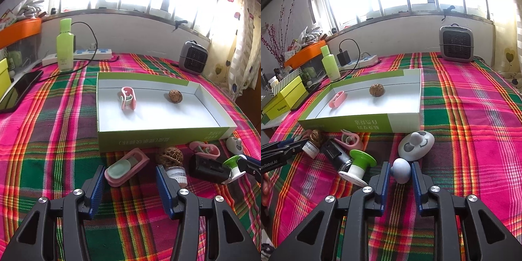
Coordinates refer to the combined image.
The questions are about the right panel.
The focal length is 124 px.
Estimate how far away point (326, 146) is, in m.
0.153
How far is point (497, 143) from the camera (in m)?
0.128
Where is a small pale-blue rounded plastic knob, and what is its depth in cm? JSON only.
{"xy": [401, 170], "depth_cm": 11.4}
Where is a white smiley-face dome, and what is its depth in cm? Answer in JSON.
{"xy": [416, 145], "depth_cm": 12.8}
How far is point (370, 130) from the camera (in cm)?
17.5
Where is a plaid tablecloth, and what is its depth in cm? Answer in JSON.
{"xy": [490, 120], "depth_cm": 15.5}
